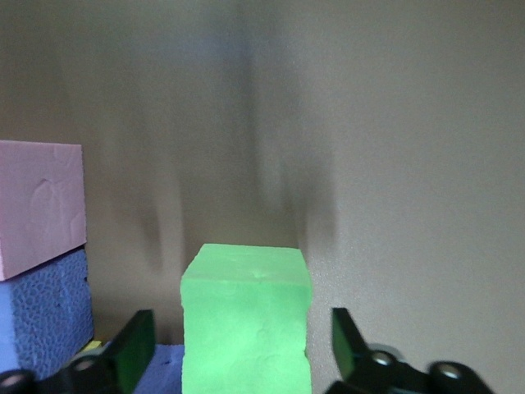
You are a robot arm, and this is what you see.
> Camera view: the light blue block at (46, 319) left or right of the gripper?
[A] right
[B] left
[B]
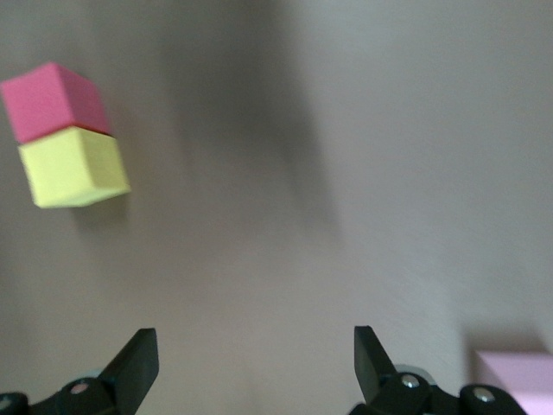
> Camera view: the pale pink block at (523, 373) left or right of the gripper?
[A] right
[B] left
[A]
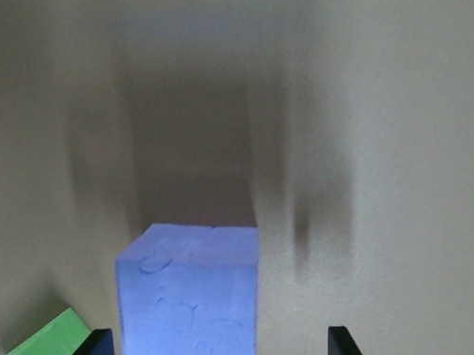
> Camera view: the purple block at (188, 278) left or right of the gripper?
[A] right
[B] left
[B]
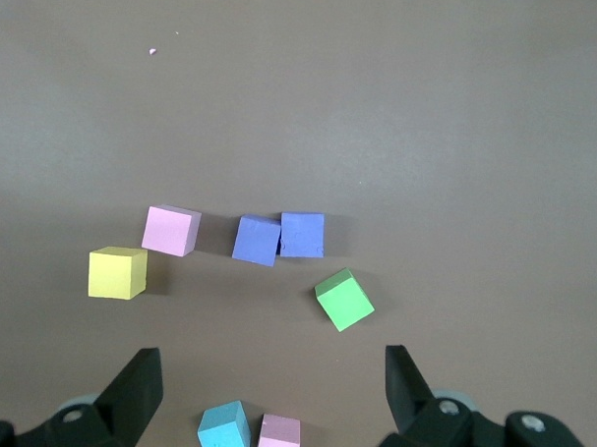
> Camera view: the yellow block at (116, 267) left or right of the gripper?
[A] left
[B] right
[A]
